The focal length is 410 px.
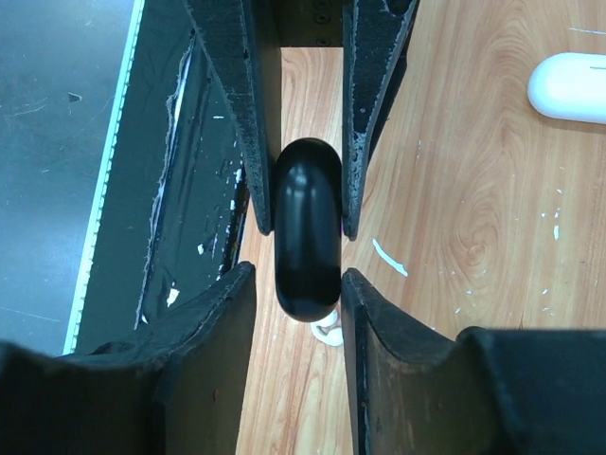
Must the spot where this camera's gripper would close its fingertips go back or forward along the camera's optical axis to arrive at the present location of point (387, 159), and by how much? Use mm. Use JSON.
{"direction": "forward", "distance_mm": 134}

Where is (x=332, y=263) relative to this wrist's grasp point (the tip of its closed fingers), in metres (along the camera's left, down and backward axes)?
(-0.012, -0.005, 0.012)

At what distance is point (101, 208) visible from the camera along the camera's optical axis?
34.3 cm

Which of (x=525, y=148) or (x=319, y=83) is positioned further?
(x=319, y=83)

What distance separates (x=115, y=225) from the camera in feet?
1.108

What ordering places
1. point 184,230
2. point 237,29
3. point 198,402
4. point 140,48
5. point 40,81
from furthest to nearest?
1. point 40,81
2. point 140,48
3. point 184,230
4. point 237,29
5. point 198,402

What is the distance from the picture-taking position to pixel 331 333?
278mm

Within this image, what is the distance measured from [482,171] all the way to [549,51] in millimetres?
89

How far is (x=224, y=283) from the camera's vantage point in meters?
0.121

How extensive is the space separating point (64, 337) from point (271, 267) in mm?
193

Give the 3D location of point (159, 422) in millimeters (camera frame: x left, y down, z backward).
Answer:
(22, 29, -62)

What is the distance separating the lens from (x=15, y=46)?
1.254ft

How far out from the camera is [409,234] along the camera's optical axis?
0.907 feet

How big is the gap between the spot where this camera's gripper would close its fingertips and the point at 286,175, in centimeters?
3.7

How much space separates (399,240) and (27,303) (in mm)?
321

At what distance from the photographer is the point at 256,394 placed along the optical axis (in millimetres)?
298

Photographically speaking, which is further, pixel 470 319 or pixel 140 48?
pixel 140 48

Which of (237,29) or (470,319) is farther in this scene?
(470,319)

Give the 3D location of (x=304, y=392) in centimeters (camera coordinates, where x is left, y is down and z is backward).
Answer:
(-0.1, 11.7, -28.8)

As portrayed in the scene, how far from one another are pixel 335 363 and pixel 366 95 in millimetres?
214

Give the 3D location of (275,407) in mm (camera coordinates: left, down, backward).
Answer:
(20, 129, -294)

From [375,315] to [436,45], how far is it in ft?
0.820

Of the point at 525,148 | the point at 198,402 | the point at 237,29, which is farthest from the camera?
the point at 525,148

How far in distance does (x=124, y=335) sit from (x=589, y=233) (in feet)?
1.120

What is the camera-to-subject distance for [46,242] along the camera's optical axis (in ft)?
1.169

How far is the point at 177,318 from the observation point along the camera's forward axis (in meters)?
0.095

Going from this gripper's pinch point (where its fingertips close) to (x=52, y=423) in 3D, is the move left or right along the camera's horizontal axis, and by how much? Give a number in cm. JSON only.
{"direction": "left", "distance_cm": 2.4}
